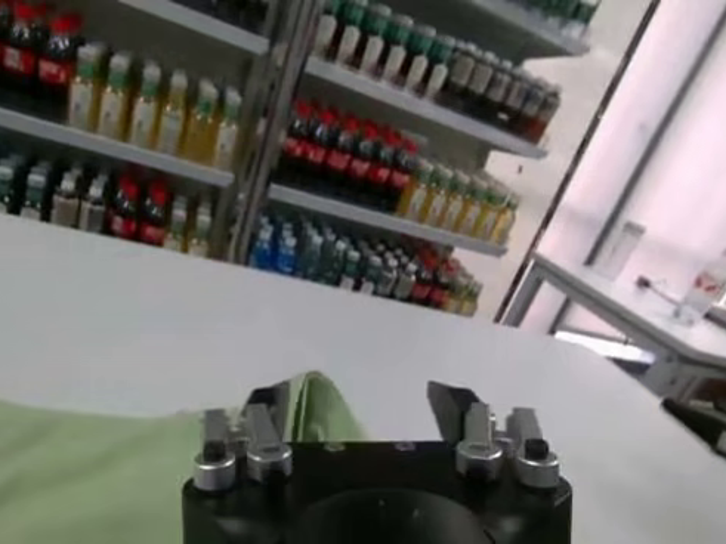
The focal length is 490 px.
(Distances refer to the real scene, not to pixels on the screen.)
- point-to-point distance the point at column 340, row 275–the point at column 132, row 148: 0.71 meters
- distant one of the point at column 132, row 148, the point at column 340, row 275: the point at column 340, row 275
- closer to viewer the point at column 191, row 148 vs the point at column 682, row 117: the point at column 191, row 148
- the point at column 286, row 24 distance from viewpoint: 1.17 meters
